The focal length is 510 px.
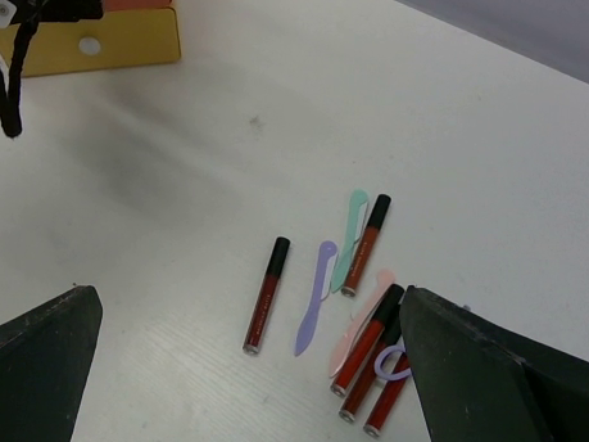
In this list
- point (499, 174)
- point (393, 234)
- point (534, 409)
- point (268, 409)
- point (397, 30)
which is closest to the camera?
point (534, 409)

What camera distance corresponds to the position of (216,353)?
39.8 cm

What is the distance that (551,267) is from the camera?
46.2 centimetres

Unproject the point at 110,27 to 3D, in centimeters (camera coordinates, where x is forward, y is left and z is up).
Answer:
(48.8, 18.2, 19.2)

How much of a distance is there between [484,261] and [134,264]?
1.006ft

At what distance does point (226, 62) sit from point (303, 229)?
8.74 inches

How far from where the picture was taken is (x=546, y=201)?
0.50 metres

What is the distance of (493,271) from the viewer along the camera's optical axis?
455 mm

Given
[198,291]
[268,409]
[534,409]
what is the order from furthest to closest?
[198,291]
[268,409]
[534,409]

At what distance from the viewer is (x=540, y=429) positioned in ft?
0.26

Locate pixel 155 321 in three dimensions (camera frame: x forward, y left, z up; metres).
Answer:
(0.406, 0.114, -0.083)

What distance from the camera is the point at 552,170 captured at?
51.6 cm

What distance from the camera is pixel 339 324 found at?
419mm

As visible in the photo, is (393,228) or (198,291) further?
(393,228)

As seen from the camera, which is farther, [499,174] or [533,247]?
[499,174]

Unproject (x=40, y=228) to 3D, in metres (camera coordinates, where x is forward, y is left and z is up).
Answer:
(0.439, 0.230, -0.006)

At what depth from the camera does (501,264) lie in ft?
1.51

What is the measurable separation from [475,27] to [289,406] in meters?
0.49

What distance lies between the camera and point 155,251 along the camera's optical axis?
17.21 inches

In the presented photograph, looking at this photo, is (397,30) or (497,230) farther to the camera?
(397,30)

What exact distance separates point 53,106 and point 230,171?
0.20 metres

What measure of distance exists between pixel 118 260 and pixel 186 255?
0.195 feet

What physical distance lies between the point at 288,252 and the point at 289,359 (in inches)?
3.69
